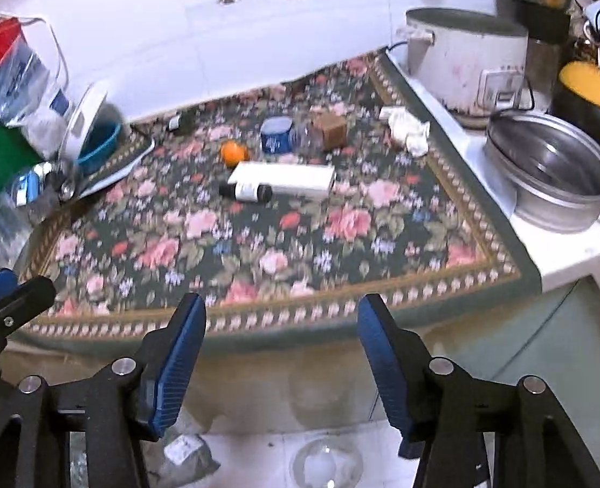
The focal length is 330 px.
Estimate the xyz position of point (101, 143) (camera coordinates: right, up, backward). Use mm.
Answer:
(-453, 224, -631)

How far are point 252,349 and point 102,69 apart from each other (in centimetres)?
69.0

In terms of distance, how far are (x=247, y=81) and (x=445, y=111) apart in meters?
0.425

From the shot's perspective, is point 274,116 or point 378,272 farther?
point 274,116

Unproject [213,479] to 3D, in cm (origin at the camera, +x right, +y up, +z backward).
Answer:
(-24.8, -73.2, -80.9)

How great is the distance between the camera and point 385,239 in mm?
386

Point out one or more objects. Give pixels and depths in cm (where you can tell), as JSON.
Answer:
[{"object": "clear bowl", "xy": [326, 467]}, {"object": "floral mat", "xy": [289, 251], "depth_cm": 39.4}, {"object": "steel basin", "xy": [553, 176]}, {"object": "blue tub", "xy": [276, 135], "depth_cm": 51.4}, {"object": "small dark-capped bottle", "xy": [246, 192], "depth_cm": 45.1}, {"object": "rice cooker", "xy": [467, 62], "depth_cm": 42.3}]

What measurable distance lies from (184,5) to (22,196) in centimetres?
50.1

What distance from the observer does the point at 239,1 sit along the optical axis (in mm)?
526

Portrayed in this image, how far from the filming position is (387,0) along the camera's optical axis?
0.543m

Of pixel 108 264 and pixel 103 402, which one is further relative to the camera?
pixel 108 264

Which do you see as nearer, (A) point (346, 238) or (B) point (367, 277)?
(B) point (367, 277)

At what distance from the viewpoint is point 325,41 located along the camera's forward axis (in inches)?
23.99

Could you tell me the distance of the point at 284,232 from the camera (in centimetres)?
41.7

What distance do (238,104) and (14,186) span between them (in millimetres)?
516

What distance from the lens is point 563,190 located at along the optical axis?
0.303 meters

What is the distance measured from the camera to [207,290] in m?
0.371

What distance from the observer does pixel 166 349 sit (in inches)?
3.27
